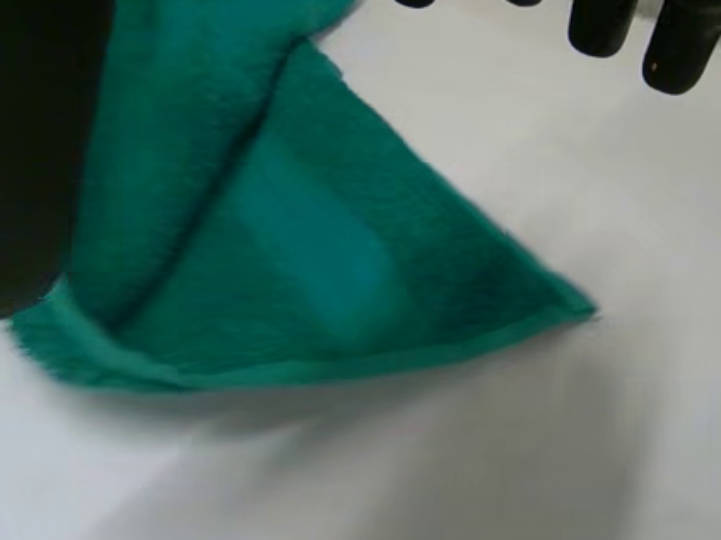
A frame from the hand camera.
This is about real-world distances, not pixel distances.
The segment joining the spot at pixel (561,392) and the spot at pixel (258,282) has a length of 0.108 m.
The picture puts the spot at pixel (101,279) at a depth of 0.223 m.
Between the spot at pixel (106,356) and the spot at pixel (258,282), the lens is nearest to the spot at pixel (106,356).
The picture puts the spot at pixel (561,392) at a depth of 0.215 m.
As the crow flies, the spot at pixel (106,356) to the spot at pixel (573,428) is 0.139 m.
In camera coordinates, the spot at pixel (573,428) has a depth of 0.204 m.
The actual distance between the spot at pixel (101,279) and the spot at pixel (641,269) is close to 0.209 m.
In the depth comparison of the spot at pixel (641,269) and the spot at pixel (26,525), the closer one is the spot at pixel (26,525).
